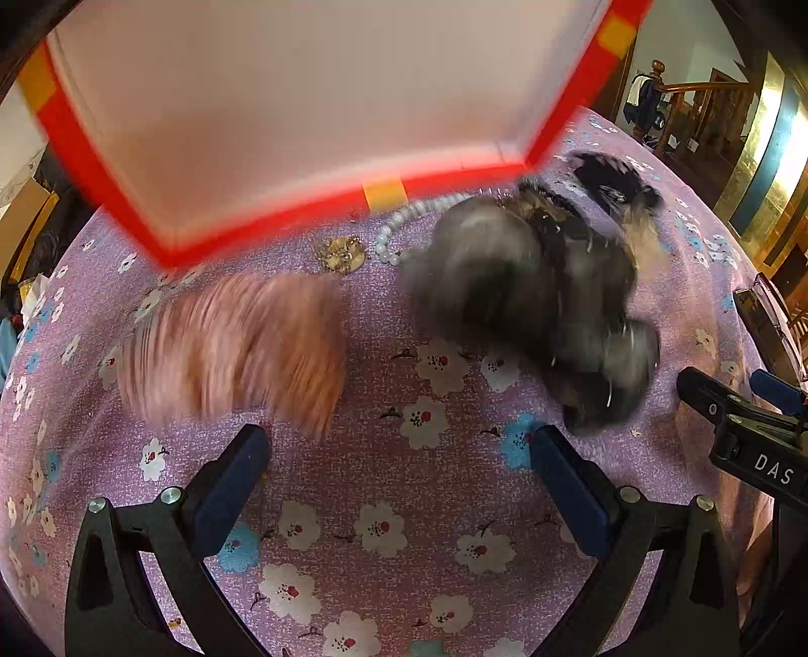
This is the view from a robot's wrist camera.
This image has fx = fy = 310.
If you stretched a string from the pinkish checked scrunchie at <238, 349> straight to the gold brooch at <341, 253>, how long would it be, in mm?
91 mm
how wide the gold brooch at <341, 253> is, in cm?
2.7 cm
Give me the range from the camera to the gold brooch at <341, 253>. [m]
0.166 m
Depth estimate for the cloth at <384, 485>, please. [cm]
10.3 cm
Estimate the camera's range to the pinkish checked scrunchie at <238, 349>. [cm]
9.4 cm
